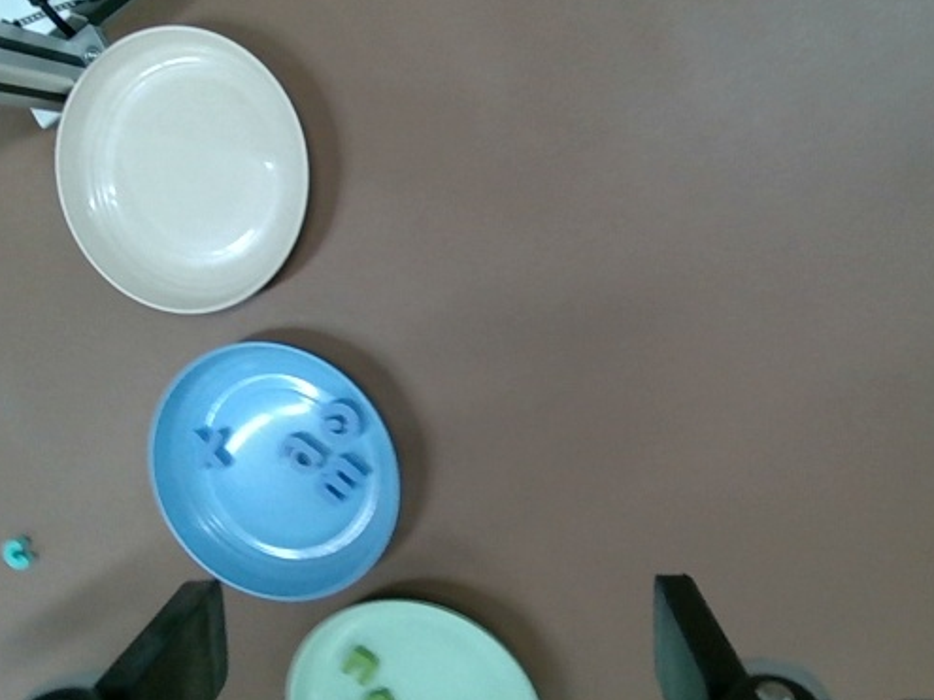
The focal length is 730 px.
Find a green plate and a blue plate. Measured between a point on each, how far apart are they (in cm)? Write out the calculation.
Green plate: at (487, 697), depth ≈ 54.6 cm
Blue plate: at (261, 538), depth ≈ 56.3 cm
Offset across the image ≈ 20.9 cm
Depth offset = 56.3 - 54.6 = 1.7 cm
Straight-line distance = sqrt(offset across the image^2 + depth offset^2) = sqrt(20.9^2 + 1.7^2) = 21.0 cm
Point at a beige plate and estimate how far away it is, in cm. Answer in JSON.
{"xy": [182, 170], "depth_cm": 52.7}
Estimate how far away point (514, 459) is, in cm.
51.9
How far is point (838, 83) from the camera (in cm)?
43.7
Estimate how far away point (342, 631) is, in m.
0.555
